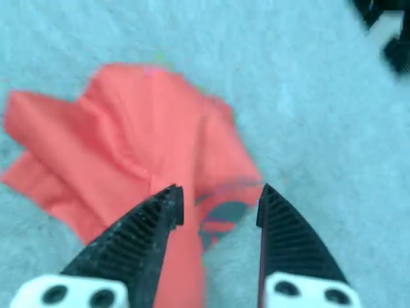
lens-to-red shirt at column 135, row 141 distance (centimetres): 20.2
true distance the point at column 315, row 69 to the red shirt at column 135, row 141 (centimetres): 16.6
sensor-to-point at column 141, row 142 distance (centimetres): 20.3
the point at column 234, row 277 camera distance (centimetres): 24.9
